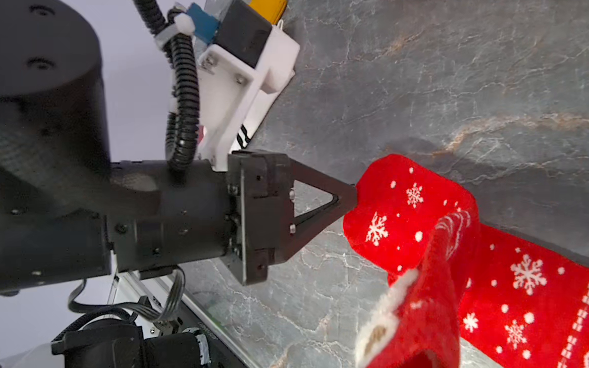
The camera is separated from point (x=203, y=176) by 192 mm.
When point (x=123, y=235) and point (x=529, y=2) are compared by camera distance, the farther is point (x=529, y=2).
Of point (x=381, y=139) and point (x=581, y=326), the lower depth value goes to point (x=581, y=326).
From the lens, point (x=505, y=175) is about 224 mm away.
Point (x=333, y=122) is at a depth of 358 mm.
